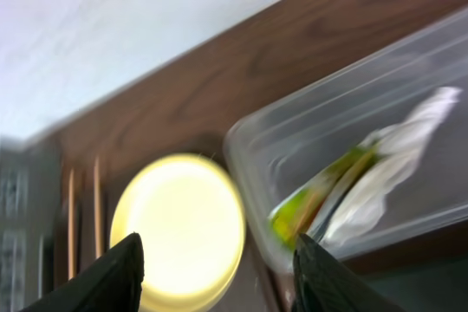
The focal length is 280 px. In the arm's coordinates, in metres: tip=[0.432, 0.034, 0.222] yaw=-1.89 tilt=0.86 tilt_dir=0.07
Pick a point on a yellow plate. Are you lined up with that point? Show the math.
Yellow plate: pixel (179, 206)
Going straight down, the gripper lands at: (303, 258)
Error right in the image: about -0.148 m
Error up in the image: about 0.060 m
Image right, in the arm's axes = (cos(yaw), sin(yaw)) = (cos(-1.89), sin(-1.89)) = (-0.314, -0.949)
Image up, in the arm's axes = (-sin(yaw), cos(yaw)) = (0.949, -0.314)
Move = error right * image right + error up * image up = -0.148 * (-0.314, -0.949) + 0.060 * (0.949, -0.314) = (0.103, 0.122) m
Target = tip + move = (0.432, 0.034) + (0.103, 0.122) = (0.535, 0.156) m
Distance to move = sqrt(0.103^2 + 0.122^2) = 0.160 m
Lined up (within 0.02 m)? 0.160 >= 0.02, so no
